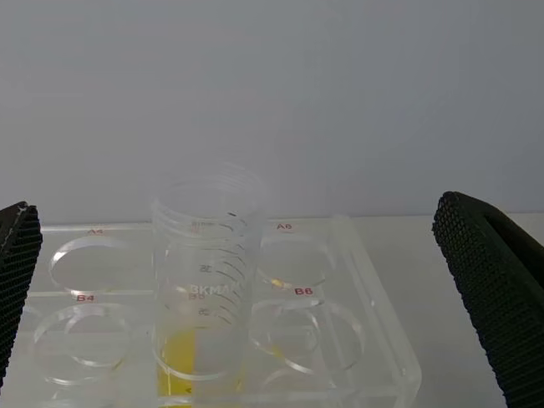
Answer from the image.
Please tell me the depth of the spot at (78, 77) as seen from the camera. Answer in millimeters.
The spot at (78, 77) sits about 270 mm away.

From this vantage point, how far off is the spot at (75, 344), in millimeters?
The spot at (75, 344) sits about 223 mm away.

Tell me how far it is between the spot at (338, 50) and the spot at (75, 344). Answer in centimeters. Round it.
Straight line: 19 cm.

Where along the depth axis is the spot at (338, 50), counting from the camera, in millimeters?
Approximately 289 mm.

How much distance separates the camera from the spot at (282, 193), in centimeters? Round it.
33 cm from the camera.

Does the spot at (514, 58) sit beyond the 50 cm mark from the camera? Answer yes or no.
No

